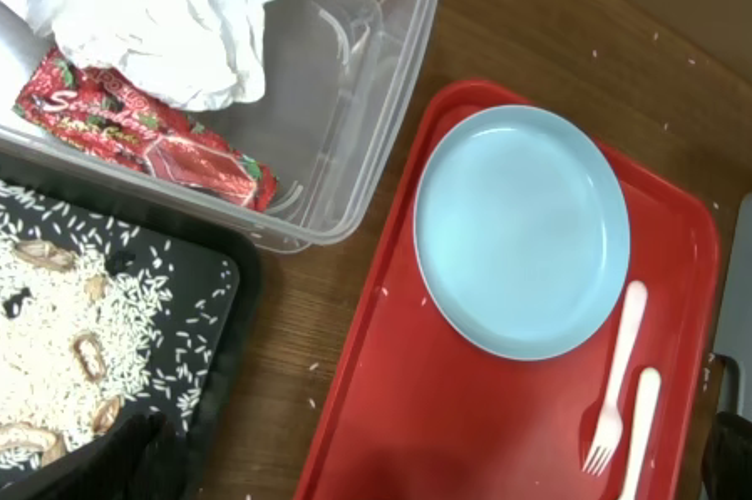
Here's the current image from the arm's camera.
Is the plate at <520, 204> still farther away than 500mm along the line the tool tip is pointing? -> No.
What direction, left or right, puts the gripper in line with the white napkin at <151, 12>? -> Left.
Measured only along the gripper's pointing direction, how far away from the fingertips is the white napkin? -> 236mm.
How far laterally do the gripper fingers have to travel to be aligned with the plate at <520, 204>? -> Right 56mm.
In the end effector frame, what up/down move lines me up with the white napkin? -> Up 59mm.
